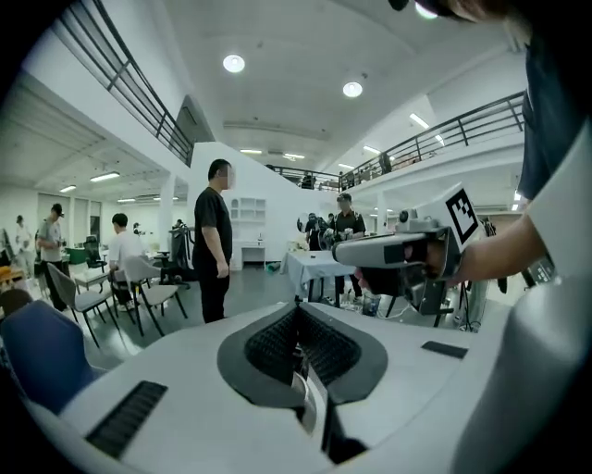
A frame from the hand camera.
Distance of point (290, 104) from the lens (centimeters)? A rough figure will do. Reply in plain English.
The range from the camera to point (290, 104) is 465 cm.
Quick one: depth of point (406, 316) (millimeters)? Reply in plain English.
The distance between the lens and point (406, 316) is 1464 mm.
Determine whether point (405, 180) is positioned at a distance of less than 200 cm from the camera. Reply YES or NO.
NO
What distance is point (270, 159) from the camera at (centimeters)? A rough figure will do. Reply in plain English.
Measured from the camera, point (270, 159) is 911 cm away.
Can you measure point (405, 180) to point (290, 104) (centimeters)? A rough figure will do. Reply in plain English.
The actual distance between point (405, 180) and point (290, 104) is close to 539 cm.
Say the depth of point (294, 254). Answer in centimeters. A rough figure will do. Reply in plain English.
The range from the camera to point (294, 254) is 204 cm.
